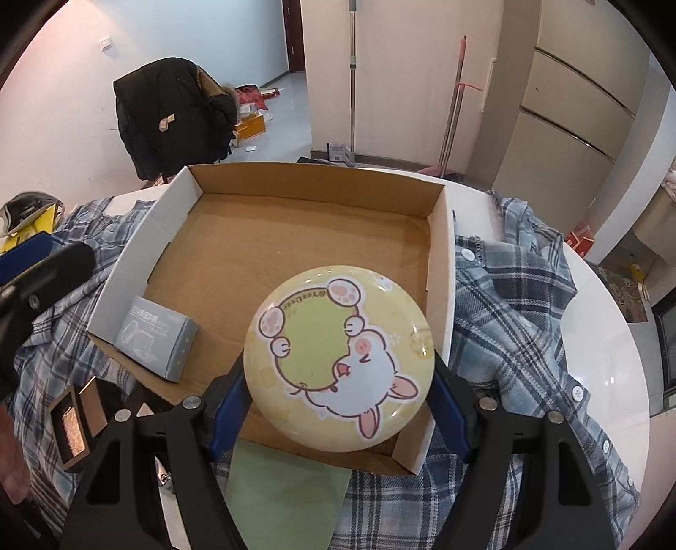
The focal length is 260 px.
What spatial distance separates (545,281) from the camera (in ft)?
0.515

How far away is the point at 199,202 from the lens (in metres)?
0.236

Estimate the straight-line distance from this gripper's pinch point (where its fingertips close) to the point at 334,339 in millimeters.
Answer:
46

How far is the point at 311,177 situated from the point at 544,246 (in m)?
0.215

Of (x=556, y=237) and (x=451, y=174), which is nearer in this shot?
(x=556, y=237)

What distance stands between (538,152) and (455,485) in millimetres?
1073

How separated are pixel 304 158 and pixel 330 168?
157.5 cm

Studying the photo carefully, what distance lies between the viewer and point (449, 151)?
3.394ft

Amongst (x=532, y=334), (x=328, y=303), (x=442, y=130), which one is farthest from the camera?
(x=442, y=130)

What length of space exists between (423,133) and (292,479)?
150.6 cm

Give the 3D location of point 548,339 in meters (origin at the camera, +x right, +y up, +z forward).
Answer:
(0.156, -0.042, 0.142)

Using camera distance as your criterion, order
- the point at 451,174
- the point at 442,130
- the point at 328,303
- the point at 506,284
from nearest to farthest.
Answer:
the point at 328,303 → the point at 506,284 → the point at 442,130 → the point at 451,174

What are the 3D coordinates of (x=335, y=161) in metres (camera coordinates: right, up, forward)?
(-0.011, 0.744, 1.476)

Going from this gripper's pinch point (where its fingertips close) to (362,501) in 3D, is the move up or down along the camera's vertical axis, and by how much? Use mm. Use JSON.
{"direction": "down", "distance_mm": 93}

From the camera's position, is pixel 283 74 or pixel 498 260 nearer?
pixel 498 260

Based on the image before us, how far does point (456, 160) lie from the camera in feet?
4.135

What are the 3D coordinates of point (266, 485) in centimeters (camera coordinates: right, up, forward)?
(-4.1, -11.8, 11.3)

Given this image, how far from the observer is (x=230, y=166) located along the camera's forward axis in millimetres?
202

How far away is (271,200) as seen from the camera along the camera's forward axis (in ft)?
0.733

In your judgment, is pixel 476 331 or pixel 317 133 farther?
pixel 317 133

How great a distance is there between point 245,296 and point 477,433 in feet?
0.545

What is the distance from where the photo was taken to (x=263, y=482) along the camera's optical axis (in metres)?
0.114

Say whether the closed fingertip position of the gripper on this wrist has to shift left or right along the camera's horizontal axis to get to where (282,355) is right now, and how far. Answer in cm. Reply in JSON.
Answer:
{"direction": "left", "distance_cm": 2.0}

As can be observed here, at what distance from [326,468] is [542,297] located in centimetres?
19.2

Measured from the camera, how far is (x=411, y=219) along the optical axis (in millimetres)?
203

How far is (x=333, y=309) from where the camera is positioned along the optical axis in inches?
3.60

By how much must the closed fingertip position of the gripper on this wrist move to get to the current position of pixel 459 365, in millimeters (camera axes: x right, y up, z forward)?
(76, -16, 17)
